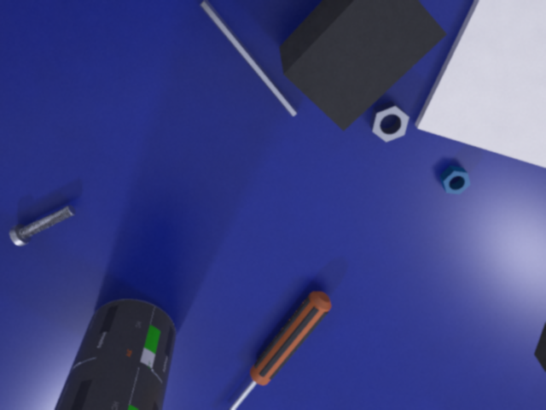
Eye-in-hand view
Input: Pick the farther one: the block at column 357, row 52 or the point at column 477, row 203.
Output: the point at column 477, row 203
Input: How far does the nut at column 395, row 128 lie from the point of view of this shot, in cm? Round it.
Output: 25 cm
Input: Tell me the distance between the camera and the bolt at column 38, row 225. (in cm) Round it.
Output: 27 cm
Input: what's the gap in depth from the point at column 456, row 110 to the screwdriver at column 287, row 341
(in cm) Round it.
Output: 6 cm
